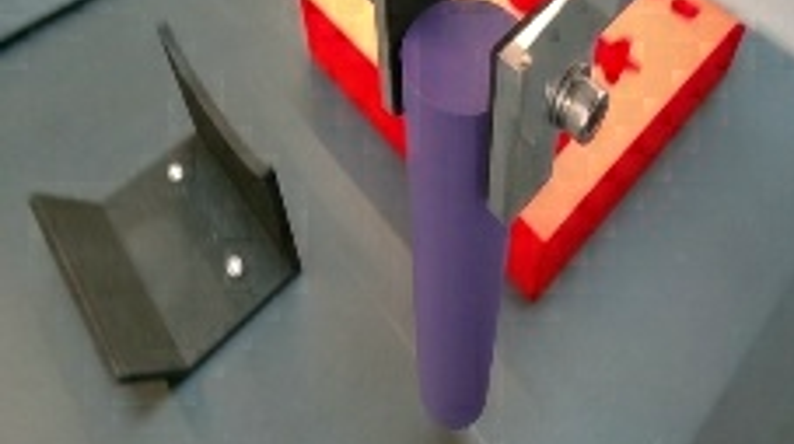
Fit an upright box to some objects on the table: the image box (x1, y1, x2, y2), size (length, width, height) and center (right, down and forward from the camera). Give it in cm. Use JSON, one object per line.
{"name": "black plastic bracket", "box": [31, 24, 301, 385], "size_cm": [11.8, 10.5, 6.1], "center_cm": [-13.7, 0.3, 32.8]}

